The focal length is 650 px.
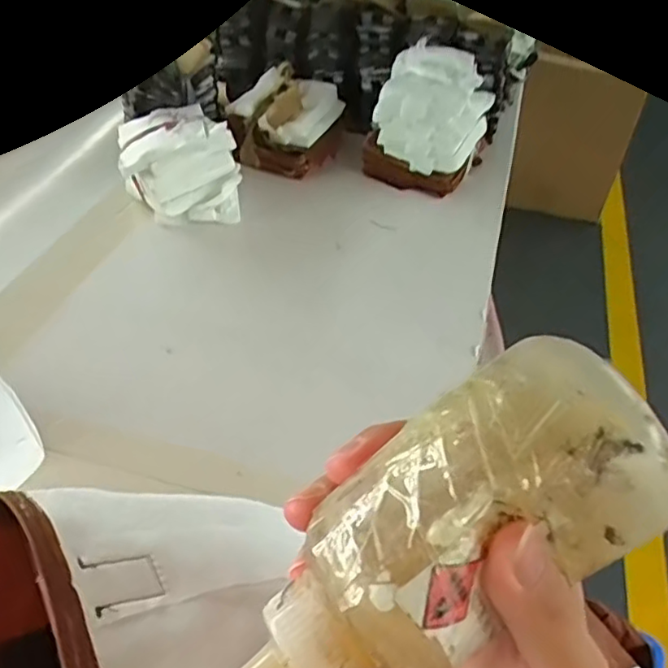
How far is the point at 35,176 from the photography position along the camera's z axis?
2.922 feet

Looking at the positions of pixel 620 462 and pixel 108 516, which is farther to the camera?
pixel 108 516

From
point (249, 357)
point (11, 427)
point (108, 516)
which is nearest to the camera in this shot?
point (108, 516)

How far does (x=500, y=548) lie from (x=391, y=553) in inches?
1.14

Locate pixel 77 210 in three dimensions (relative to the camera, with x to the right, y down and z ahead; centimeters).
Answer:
(-31.1, -14.9, 78.5)

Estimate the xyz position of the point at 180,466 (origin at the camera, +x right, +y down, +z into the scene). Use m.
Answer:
(-0.129, 0.111, 0.540)

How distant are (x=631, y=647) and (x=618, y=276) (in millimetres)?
1157

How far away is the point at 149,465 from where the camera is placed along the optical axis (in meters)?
0.54

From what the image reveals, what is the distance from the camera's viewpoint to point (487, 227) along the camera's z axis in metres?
0.81

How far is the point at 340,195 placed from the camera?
0.87m

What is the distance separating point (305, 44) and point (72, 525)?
0.85 metres

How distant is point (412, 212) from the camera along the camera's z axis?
81.9cm

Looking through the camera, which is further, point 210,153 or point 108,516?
point 210,153

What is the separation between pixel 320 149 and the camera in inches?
34.97

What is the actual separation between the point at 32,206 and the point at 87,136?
206 millimetres

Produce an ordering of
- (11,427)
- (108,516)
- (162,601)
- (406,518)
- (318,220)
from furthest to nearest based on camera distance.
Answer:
(318,220), (11,427), (108,516), (162,601), (406,518)

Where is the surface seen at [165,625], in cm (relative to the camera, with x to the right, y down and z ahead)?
(-5.4, 9.4, 20.8)

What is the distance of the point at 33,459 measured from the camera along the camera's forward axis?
51.5cm

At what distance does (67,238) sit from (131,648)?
63.6 centimetres

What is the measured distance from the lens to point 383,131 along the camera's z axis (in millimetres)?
846

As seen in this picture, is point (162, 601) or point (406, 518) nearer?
point (406, 518)

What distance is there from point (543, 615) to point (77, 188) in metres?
0.81

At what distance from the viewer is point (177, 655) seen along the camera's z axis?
0.20 metres
